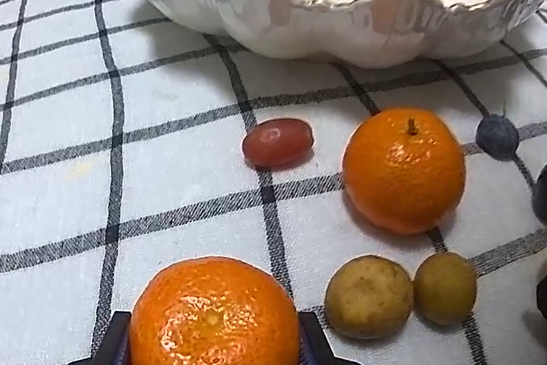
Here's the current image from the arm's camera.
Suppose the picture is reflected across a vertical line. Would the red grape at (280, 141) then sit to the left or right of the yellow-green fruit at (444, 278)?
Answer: right
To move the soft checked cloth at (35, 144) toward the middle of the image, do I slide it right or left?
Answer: right
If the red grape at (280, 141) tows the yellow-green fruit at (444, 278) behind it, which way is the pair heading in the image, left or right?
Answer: left
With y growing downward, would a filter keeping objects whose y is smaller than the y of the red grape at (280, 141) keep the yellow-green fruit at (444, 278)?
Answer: no
